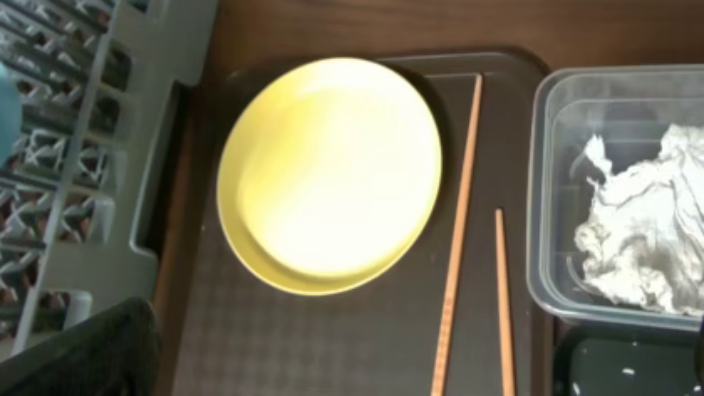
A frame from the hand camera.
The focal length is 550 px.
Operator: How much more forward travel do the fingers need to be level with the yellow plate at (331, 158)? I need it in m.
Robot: 0.320 metres
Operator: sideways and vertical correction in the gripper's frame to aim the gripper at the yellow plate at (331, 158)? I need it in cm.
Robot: Left: 7.4 centimetres, down: 11.6 centimetres
